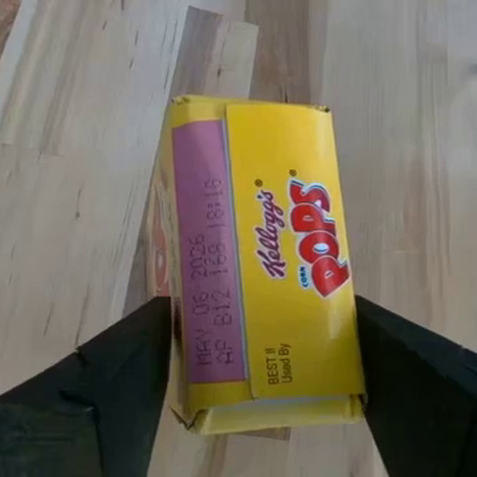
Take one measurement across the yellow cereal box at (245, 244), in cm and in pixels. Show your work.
True size ≈ 6.9 cm
Edges: (230, 101), (266, 427)
Size in the image = sqrt((266 - 230)^2 + (427 - 101)^2) = 328 px
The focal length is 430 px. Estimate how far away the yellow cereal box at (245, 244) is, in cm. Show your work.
Depth = focal length * true size / size in the image = 430 * 6.9 / 328 = 9.0 cm
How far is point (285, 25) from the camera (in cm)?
27.0
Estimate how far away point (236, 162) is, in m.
0.092
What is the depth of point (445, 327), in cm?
23.7
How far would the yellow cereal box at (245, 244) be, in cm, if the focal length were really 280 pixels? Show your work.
Depth = focal length * true size / size in the image = 280 * 6.9 / 328 = 5.9 cm
